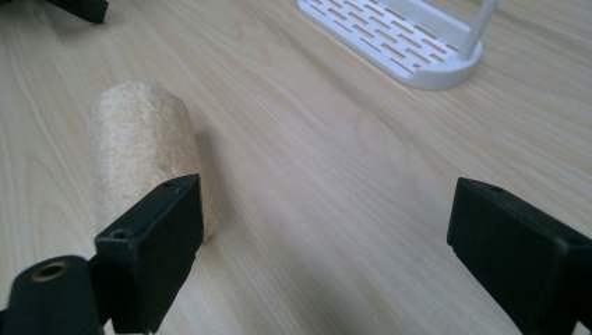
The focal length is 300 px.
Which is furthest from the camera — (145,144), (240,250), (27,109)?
(27,109)

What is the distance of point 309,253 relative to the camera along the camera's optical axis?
0.151 metres

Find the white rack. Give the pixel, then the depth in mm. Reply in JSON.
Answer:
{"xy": [394, 38], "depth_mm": 235}

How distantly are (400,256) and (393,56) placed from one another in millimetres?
148

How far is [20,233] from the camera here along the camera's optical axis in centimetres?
16.5

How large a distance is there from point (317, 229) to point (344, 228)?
0.045 feet

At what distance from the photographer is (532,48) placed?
0.224 m

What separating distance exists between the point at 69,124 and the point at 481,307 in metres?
0.266

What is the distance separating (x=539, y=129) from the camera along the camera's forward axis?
18.5 cm

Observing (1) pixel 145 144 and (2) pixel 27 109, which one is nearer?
(1) pixel 145 144

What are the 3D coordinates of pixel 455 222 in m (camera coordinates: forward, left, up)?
(0.090, -0.048, -0.017)

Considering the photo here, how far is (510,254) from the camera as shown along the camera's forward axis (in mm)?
71

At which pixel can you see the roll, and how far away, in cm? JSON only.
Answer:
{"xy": [138, 150], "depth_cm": 13.1}

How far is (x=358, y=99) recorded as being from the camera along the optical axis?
205mm

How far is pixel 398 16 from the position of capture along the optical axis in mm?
250

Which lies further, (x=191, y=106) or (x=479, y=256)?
(x=191, y=106)

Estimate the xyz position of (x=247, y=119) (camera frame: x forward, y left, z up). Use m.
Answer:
(0.201, 0.032, 0.032)

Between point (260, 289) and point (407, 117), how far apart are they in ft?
0.446

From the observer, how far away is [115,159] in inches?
5.06
